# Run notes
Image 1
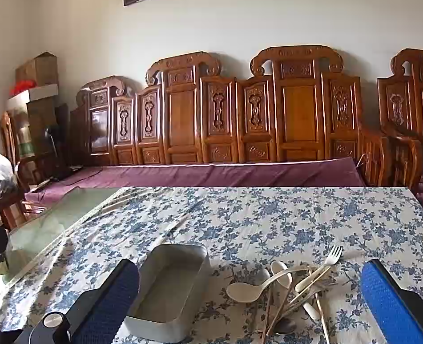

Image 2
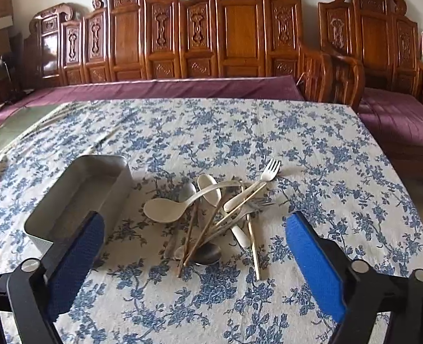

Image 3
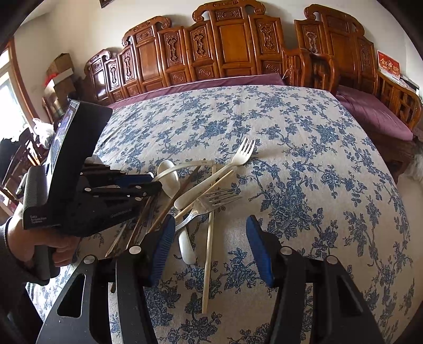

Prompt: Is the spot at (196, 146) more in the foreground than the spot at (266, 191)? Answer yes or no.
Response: no

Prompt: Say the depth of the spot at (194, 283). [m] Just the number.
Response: 0.14

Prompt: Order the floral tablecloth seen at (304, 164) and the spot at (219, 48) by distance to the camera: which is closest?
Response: floral tablecloth seen at (304, 164)

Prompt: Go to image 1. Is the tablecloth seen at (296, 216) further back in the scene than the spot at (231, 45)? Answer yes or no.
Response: no

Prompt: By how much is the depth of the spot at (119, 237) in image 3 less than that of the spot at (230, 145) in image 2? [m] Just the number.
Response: 0.35

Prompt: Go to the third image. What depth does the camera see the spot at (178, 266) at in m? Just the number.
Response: 0.16

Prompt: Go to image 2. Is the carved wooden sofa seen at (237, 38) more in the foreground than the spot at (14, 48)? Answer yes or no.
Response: yes

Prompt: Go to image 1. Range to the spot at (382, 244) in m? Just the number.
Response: 0.51

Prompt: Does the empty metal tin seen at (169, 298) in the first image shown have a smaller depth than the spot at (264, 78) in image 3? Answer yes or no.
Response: yes

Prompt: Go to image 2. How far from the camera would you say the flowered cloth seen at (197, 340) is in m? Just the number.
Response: 0.23

